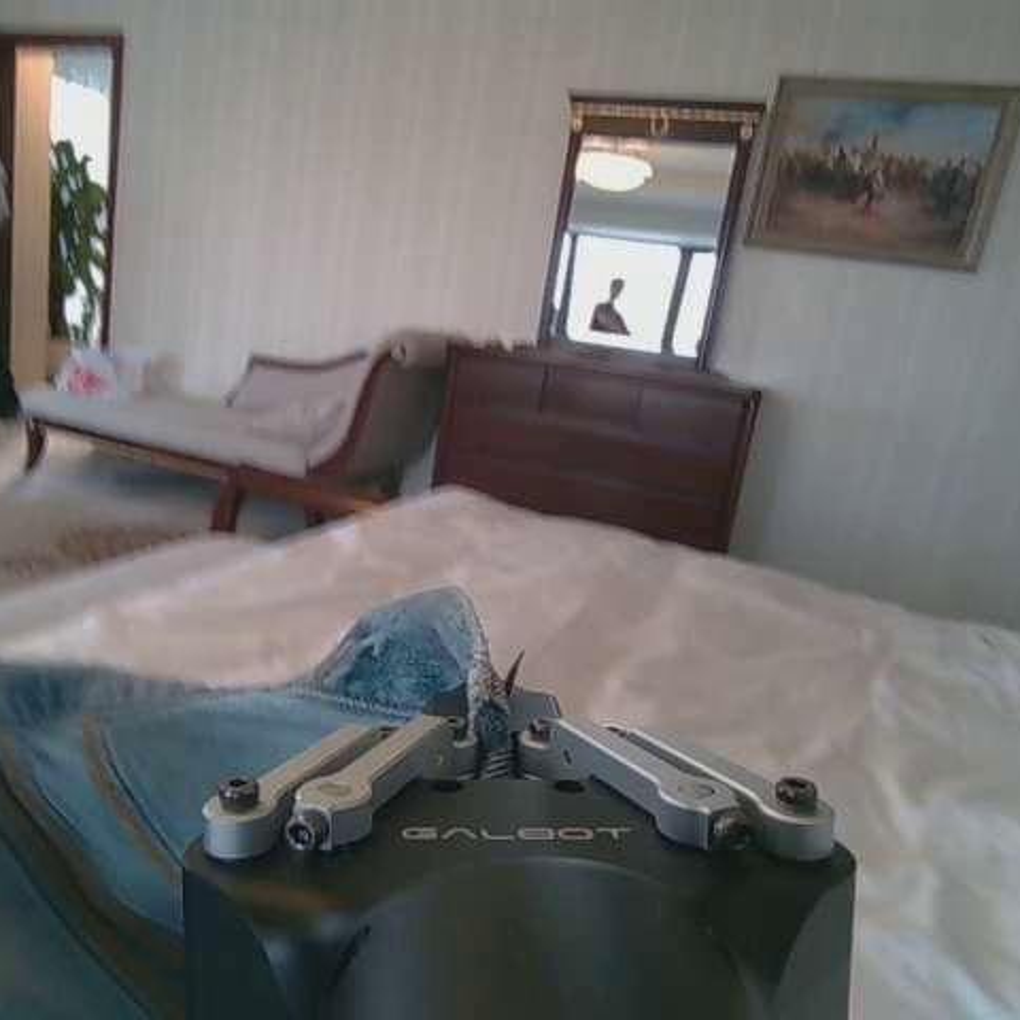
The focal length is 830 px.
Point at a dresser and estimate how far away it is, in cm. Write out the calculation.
Pixel: (591, 436)
Edges: (444, 403), (743, 470)
Size in pixels = sqrt((743 - 444)^2 + (470 - 403)^2) = 306 px
Physical size: about 112.3 cm
Distance from the camera = focal length * physical size / size in pixels = 830 * 112.3 / 306 = 304.6 cm
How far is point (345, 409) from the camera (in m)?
3.16
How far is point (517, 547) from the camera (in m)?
1.38
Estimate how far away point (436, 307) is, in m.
3.69
